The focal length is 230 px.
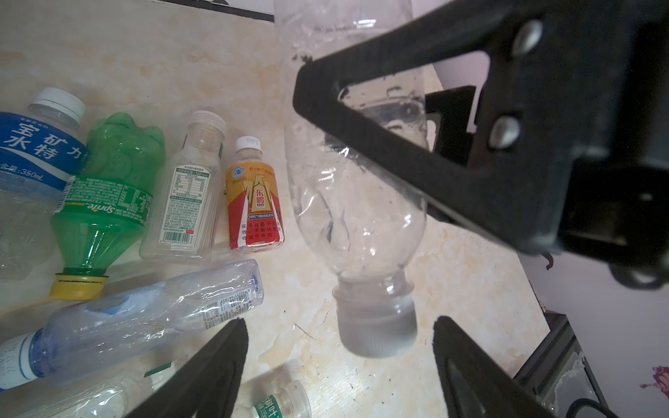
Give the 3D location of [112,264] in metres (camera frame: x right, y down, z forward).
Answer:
(-0.226, 0.062, 0.234)

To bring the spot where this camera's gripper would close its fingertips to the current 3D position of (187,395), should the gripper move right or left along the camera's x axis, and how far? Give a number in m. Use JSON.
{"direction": "left", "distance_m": 0.038}

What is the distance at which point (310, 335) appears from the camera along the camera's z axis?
0.966 feet

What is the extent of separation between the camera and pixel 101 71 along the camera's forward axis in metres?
0.28

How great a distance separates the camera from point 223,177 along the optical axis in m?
0.31

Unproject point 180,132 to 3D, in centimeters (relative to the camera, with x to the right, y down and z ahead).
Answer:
(-20.3, -8.0, 30.0)

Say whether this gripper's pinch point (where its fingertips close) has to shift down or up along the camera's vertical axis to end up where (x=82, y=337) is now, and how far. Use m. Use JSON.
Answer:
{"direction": "down", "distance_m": 0.050}

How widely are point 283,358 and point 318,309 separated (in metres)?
0.07

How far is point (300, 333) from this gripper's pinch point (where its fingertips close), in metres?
0.23

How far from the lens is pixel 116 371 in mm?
211

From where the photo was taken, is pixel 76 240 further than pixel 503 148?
Yes

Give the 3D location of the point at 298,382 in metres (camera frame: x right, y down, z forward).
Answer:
(-0.043, 0.186, 0.252)

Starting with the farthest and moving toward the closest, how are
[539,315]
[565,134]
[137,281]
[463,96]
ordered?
[539,315] → [137,281] → [463,96] → [565,134]

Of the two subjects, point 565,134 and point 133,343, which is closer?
point 565,134

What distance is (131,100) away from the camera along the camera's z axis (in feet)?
0.94

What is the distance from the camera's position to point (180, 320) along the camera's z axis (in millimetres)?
207

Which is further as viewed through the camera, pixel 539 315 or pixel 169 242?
pixel 539 315

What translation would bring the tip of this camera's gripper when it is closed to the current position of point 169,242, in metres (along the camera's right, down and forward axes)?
(-0.153, -0.013, 0.117)

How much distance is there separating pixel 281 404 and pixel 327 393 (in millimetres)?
74

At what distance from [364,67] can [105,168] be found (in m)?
0.26

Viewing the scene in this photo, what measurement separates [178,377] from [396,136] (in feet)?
0.28

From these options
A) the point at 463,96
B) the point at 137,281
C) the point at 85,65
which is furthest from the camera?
the point at 85,65

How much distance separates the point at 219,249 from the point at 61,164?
0.15 m

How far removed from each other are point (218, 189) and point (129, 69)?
0.20 meters

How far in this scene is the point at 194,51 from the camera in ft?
1.12

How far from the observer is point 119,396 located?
207 millimetres

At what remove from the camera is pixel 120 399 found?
0.21 metres
